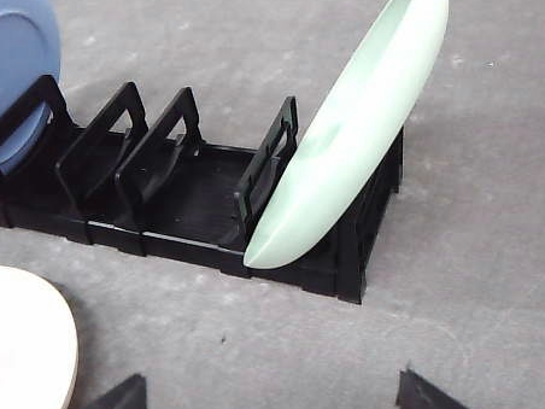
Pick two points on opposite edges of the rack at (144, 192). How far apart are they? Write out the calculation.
Actual size ≈ 12.7 cm
Edges: (147, 254), (182, 88)
Size in pixels = √((182 - 147)² + (254 - 88)²) = 170 px
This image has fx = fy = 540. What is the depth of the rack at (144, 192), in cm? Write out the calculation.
Distance from the camera = focal length × actual size / size in pixels = 540 × 12.7 / 170 = 40.3 cm
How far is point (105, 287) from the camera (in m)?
0.400
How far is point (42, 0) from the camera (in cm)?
42.0
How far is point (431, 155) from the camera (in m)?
0.434
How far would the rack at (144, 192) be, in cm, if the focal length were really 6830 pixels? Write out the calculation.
Distance from the camera = focal length × actual size / size in pixels = 6830 × 12.7 / 170 = 510.2 cm
